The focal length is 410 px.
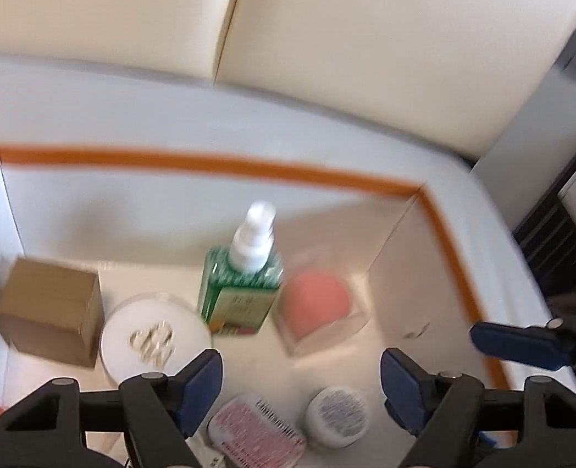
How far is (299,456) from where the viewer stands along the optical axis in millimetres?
221

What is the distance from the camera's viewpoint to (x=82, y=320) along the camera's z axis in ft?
0.660

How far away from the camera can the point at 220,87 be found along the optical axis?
0.521 m

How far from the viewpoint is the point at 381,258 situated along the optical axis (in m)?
0.325

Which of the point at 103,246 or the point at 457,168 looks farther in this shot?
the point at 457,168

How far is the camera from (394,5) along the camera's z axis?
1.423 feet

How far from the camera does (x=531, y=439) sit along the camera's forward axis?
5.9 centimetres

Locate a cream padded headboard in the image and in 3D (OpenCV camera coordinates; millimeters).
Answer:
(355, 3), at (78, -278, 433)

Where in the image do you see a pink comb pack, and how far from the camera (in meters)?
(256, 429), 0.225 meters

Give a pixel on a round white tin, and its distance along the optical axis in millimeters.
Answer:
(154,341), 236 millimeters

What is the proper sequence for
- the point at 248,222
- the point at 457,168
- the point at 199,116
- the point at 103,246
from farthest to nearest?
the point at 457,168
the point at 199,116
the point at 103,246
the point at 248,222

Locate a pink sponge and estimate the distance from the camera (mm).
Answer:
(319, 305), 266 mm

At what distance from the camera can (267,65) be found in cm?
49.5

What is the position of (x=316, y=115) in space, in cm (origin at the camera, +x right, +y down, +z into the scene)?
(3.8, -16.1, 54.4)

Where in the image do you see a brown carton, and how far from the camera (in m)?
(50, 319), 0.194 m

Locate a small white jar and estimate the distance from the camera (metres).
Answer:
(337, 415), 0.230 metres

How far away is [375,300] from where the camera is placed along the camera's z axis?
1.087ft

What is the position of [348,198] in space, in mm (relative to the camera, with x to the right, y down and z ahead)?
(41, -24, 276)

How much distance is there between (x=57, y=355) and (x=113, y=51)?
40.1cm

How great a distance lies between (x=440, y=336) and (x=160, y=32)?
456mm

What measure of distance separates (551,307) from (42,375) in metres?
1.053

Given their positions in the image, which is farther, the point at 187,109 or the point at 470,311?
the point at 187,109

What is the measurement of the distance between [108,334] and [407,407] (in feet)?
0.620
